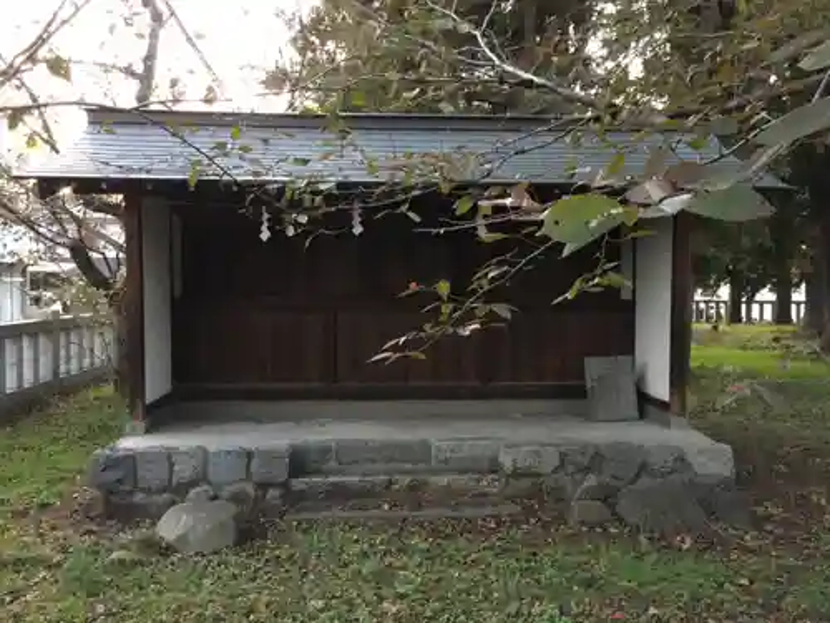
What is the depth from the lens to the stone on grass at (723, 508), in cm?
547.7
